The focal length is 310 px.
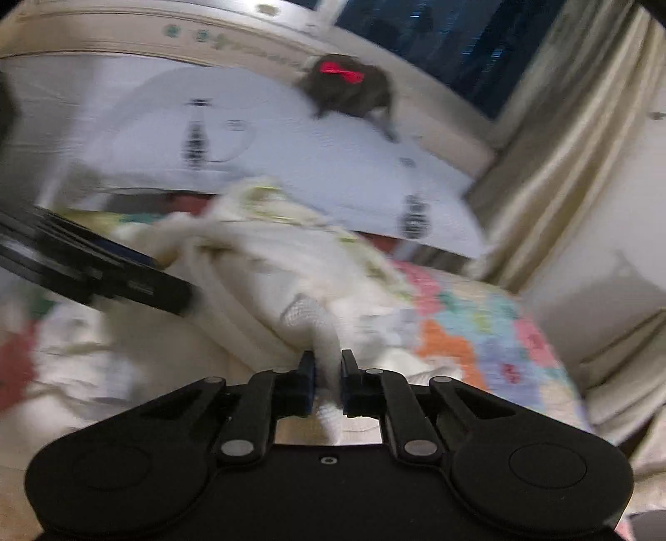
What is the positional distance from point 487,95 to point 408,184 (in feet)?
2.84

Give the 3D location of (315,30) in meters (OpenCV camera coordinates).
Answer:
(-0.021, -0.598, 0.541)

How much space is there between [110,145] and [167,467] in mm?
438

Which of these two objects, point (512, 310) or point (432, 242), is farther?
point (512, 310)

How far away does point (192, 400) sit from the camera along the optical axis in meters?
0.08

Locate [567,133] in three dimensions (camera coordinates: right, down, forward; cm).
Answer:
(68.7, -43.8, 60.2)

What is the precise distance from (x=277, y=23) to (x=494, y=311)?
0.81 m

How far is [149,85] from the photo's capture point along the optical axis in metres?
0.38

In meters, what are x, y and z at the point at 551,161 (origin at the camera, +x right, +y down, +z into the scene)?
(0.644, -0.358, 0.662)

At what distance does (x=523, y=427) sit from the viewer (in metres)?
0.06

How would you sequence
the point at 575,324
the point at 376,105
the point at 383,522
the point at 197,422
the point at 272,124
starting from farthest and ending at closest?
the point at 575,324 > the point at 376,105 > the point at 272,124 > the point at 197,422 > the point at 383,522

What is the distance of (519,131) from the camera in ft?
2.58

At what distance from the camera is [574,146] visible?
62.3cm

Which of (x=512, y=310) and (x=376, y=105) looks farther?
(x=512, y=310)

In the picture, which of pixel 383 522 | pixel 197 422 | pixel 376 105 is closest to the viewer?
pixel 383 522

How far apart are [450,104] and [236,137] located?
71.8cm

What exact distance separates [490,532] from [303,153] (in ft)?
1.44

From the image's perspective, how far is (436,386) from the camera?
0.275ft

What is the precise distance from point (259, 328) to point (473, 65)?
1.26 meters

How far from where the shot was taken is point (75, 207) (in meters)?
0.33

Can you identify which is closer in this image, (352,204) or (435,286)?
(352,204)

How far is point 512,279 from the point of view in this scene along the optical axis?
3.174ft

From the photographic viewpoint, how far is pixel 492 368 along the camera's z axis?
0.47 m
